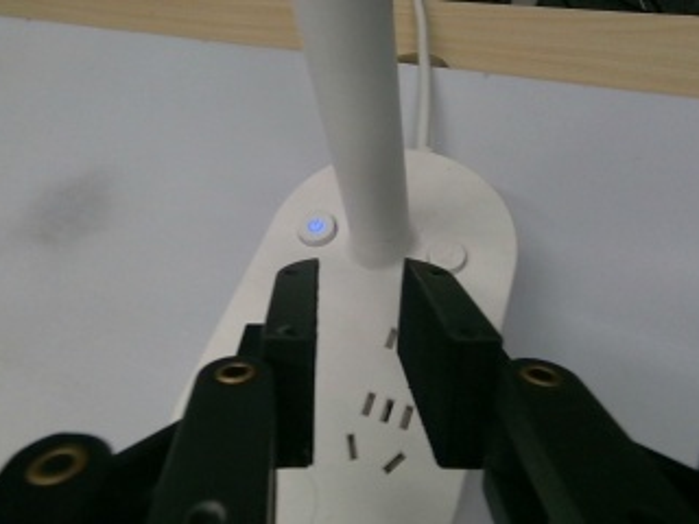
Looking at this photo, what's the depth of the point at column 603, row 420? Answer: It's about 6.6 centimetres away.
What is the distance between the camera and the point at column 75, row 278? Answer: I'd estimate 23.4 centimetres.
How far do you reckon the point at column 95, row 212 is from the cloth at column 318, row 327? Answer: I can't tell, because I don't see any cloth.
